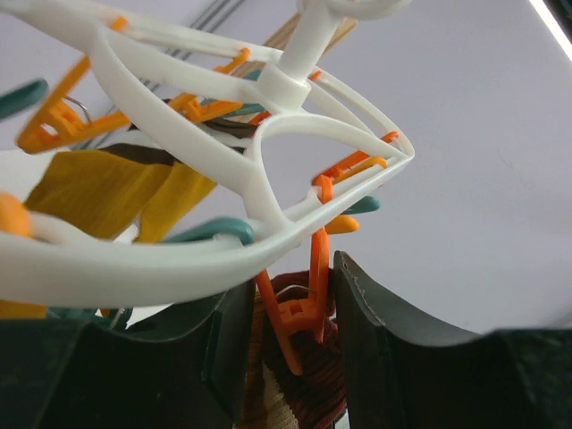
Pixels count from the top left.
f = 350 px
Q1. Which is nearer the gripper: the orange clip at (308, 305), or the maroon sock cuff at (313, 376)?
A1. the orange clip

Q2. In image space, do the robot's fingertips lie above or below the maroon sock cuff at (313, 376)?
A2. above

